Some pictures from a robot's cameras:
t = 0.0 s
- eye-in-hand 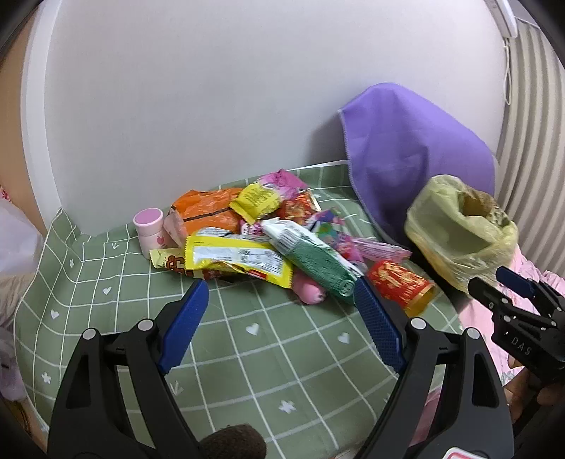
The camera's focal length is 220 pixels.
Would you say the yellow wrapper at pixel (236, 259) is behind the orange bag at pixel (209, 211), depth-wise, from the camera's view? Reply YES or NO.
NO
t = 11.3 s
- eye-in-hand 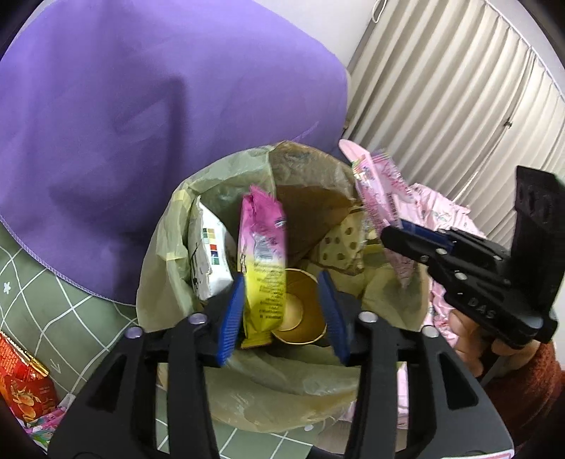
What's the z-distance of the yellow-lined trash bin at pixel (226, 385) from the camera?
I'd say 0.112 meters.
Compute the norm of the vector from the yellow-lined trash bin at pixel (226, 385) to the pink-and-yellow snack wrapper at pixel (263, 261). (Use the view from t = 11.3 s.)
About 0.095 meters, straight-line.
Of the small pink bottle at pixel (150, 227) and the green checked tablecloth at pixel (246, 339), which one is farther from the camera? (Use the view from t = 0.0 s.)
It would be the small pink bottle.
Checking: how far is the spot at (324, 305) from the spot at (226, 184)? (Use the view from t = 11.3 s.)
The distance is about 0.123 meters.
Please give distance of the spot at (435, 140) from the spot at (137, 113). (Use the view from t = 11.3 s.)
I'd say 1.980 meters.
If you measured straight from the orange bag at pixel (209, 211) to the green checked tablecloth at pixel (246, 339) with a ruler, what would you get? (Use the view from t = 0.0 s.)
0.179 meters
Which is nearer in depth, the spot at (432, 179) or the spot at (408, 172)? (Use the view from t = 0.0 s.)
Going with the spot at (432, 179).
